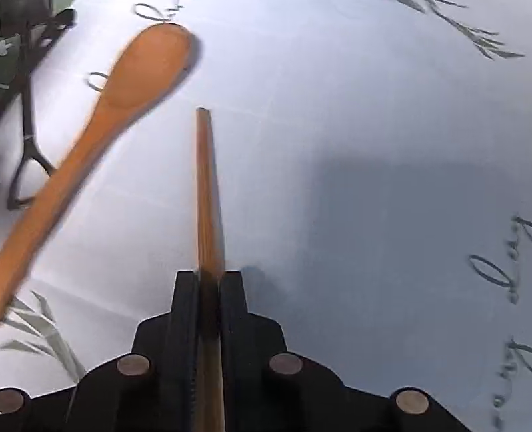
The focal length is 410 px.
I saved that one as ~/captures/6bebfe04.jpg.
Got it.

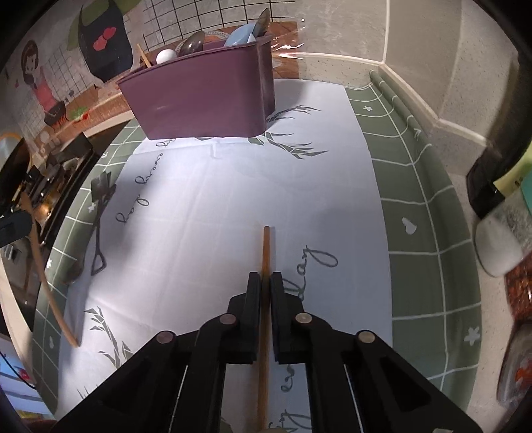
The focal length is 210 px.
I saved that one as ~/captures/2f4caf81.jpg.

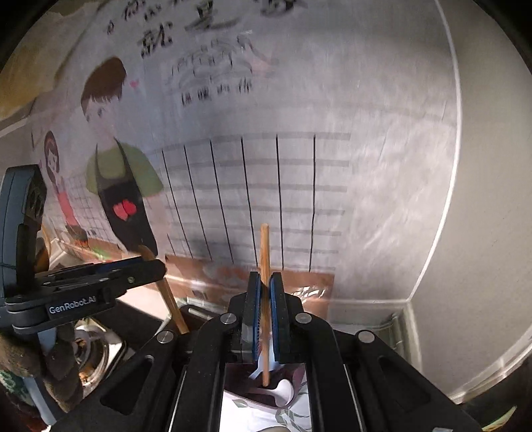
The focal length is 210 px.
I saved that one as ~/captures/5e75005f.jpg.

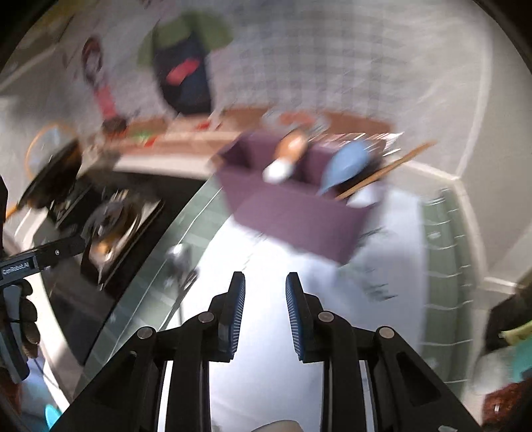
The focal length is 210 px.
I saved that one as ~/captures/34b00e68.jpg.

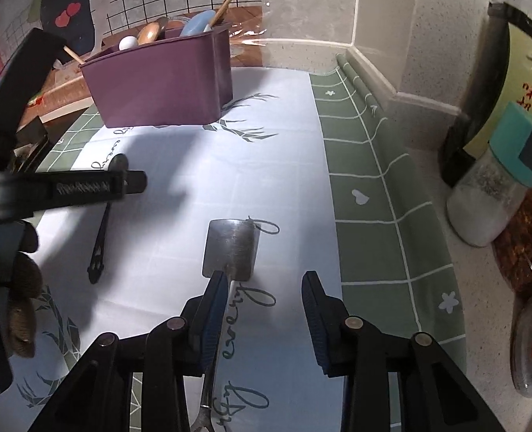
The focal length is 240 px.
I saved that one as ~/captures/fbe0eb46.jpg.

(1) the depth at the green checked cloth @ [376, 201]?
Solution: ~0.176 m
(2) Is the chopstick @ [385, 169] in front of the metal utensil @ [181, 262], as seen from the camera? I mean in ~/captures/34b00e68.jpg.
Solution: yes
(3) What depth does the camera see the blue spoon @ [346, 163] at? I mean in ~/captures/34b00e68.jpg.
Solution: ~0.194 m
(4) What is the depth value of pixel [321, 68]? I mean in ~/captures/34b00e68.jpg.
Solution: ~0.225 m
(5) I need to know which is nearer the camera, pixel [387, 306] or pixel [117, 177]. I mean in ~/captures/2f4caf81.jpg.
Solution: pixel [387, 306]
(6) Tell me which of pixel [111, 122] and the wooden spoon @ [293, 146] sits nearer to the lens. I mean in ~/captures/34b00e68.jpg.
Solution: the wooden spoon @ [293, 146]
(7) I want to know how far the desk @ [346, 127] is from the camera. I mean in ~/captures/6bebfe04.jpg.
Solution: ~0.158 m
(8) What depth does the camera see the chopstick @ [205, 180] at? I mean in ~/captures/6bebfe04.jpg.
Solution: ~0.146 m
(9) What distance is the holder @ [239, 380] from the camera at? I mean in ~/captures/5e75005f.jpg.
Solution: ~0.197 m
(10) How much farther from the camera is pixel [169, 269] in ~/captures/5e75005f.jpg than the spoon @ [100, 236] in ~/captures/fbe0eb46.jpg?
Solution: 0.223 m
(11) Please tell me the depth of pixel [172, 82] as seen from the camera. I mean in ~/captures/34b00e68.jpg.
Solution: ~0.324 m
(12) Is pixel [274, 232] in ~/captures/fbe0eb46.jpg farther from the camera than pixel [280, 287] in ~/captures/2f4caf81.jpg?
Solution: yes
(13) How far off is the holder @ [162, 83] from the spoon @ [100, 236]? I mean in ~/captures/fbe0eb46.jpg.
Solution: ~0.164 m
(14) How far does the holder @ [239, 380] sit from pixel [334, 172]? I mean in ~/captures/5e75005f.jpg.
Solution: ~0.272 m
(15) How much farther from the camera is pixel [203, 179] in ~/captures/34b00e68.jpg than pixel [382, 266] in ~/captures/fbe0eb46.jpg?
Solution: 0.235 m
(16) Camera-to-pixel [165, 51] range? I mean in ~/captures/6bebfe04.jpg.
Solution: ~0.160 m
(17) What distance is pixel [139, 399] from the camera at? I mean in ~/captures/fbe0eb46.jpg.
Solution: ~0.095 m
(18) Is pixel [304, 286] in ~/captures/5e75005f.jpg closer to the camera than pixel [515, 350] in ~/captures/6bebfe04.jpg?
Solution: no
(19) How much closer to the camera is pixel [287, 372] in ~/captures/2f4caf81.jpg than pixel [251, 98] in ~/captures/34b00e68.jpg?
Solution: 0.210 m
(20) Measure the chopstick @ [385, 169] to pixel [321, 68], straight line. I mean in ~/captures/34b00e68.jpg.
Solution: ~0.192 m
